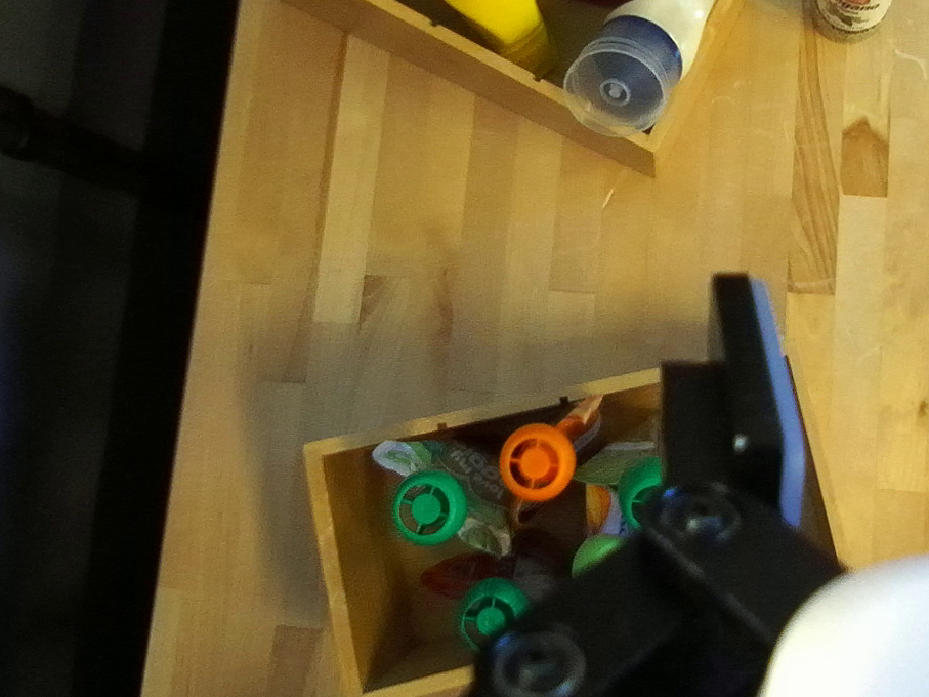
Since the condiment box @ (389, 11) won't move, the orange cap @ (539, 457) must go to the left in the image to meet it.
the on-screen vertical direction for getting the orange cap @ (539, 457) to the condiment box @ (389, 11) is up
